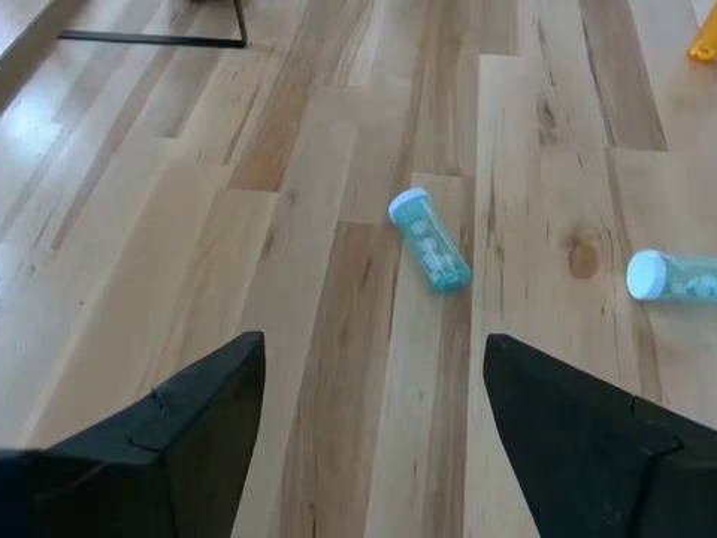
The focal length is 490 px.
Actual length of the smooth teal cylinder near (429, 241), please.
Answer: I make the smooth teal cylinder near (429, 241) about 7 centimeters.
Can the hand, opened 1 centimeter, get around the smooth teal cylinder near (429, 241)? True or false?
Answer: false
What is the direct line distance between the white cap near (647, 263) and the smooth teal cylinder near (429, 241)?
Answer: They're about 12 centimeters apart.
